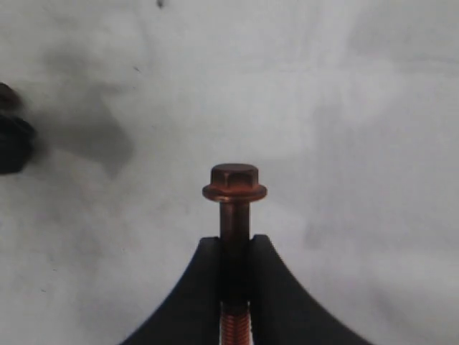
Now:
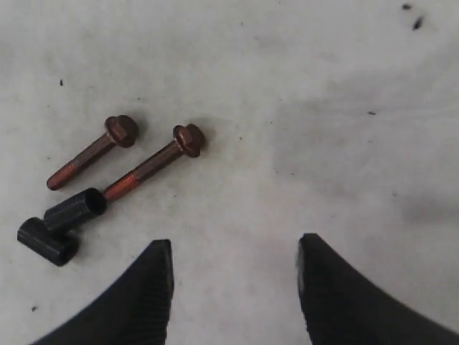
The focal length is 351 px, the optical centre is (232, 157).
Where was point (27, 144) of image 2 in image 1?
out of view
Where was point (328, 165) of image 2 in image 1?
[151, 144]
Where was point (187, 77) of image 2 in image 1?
[68, 95]
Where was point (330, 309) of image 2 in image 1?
on the gripper
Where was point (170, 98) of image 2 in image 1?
[55, 108]
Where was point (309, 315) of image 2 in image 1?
on the gripper
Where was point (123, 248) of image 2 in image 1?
[7, 218]
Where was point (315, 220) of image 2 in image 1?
[142, 181]
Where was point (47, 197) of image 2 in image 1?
out of view
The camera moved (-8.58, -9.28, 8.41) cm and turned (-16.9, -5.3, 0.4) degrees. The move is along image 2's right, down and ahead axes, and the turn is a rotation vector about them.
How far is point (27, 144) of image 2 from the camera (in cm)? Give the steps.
Same point in image 1: out of view, so can't triangulate
Depth ≈ 23.2 cm
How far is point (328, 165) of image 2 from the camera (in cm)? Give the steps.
Same point in image 1: (151, 144)
Lens distortion: small
Corrected for the turn = (151, 144) rotated by (16.9, 5.3, -0.4) degrees = (181, 38)
Parallax in x = 181 - 328 = -147 px
Pixels from centre = 181 - 232 = -51 px
Depth = (focal length * move right - pixels from centre * move ahead) / parallax = (351 * (-8.58) - (-51) * 8.41) / (-147) = (-3011.58 - (-428.91)) / (-147) = -2582.67 / (-147) = 17.6 cm
